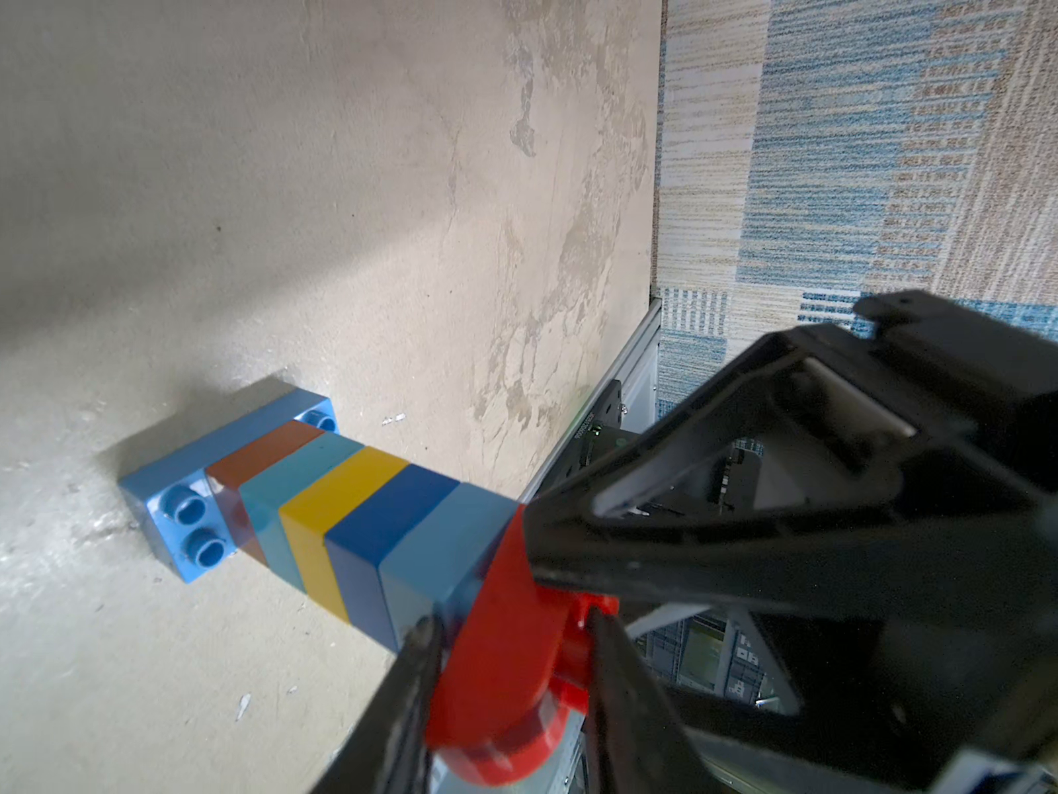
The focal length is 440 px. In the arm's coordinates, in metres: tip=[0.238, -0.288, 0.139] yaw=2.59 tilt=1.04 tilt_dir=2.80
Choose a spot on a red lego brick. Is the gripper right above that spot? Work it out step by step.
Red lego brick: at (496, 688)
Where the gripper would land: (520, 636)
Error right in the image ≈ -0.015 m
Error up in the image ≈ 0.003 m
Image right, in the arm's axes = (cos(yaw), sin(yaw)) = (cos(2.59), sin(2.59)) = (-0.852, 0.524)
Image up, in the arm's axes = (-sin(yaw), cos(yaw)) = (-0.524, -0.852)
Move = error right × image right + error up × image up = -0.015 × (-0.852, 0.524) + 0.003 × (-0.524, -0.852) = (0.011, -0.010) m
Target = tip + move = (0.238, -0.288) + (0.011, -0.010) = (0.249, -0.298) m
Distance to move = √(0.011² + (-0.010)²) = 0.015 m
Lined up (within 0.02 m)? 0.015 < 0.02, so yes
